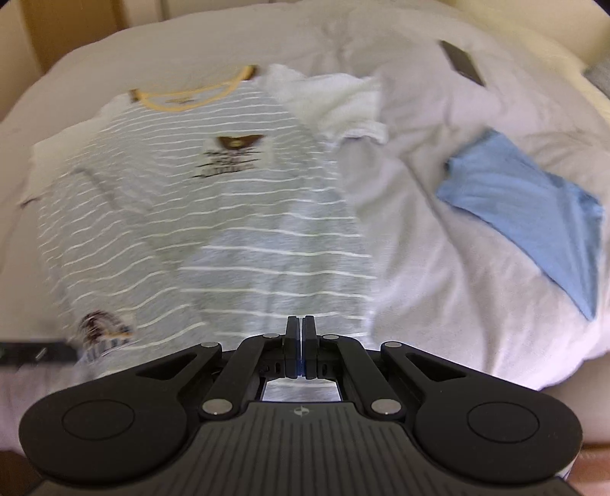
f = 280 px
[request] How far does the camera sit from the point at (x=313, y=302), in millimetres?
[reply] 225 mm
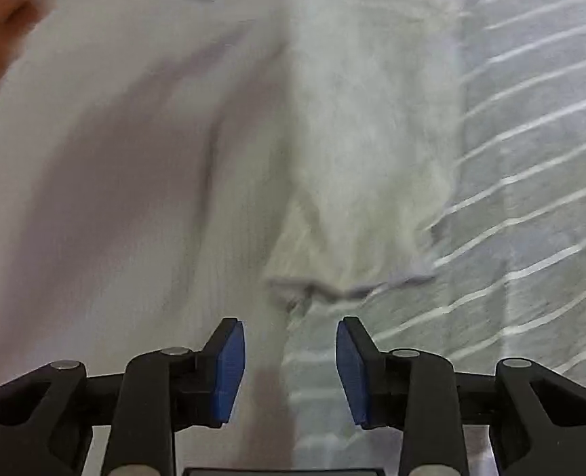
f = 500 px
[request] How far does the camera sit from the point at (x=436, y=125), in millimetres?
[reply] 191 mm
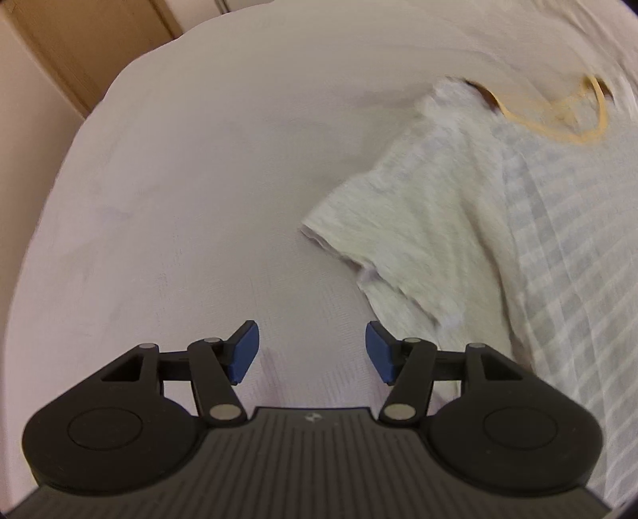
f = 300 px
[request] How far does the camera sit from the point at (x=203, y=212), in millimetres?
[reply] 244 mm
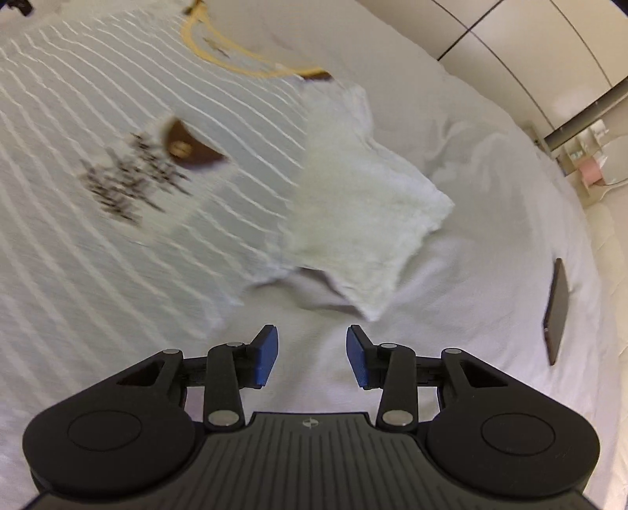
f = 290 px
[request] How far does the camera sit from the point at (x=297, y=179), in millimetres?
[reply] 263 mm
